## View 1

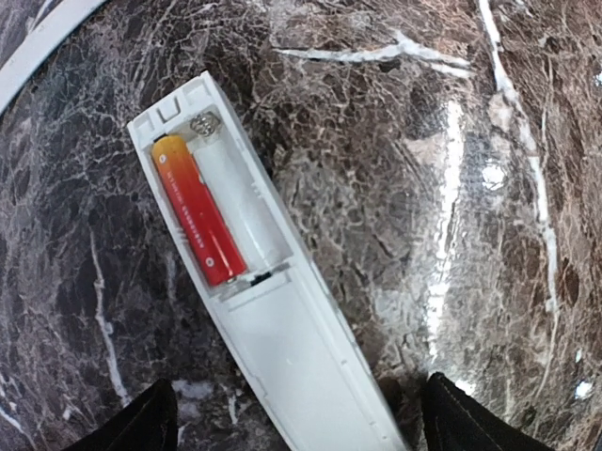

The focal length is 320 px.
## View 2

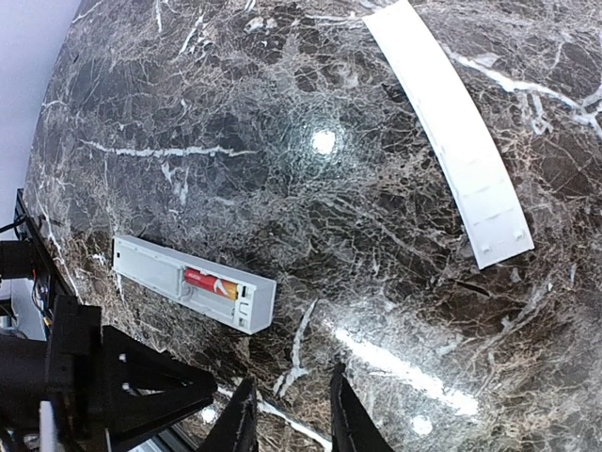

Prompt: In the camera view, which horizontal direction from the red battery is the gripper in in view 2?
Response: right

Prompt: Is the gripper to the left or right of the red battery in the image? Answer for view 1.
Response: right

